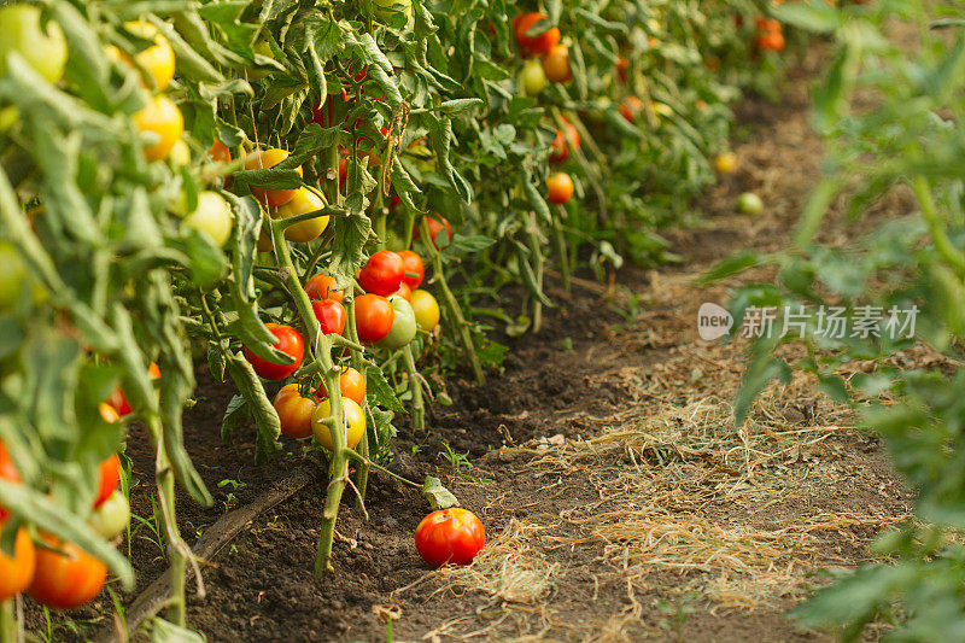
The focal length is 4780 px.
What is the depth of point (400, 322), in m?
4.654
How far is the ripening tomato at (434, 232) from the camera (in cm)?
482.9
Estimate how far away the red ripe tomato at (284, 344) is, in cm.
452.4
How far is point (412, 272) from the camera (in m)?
4.715
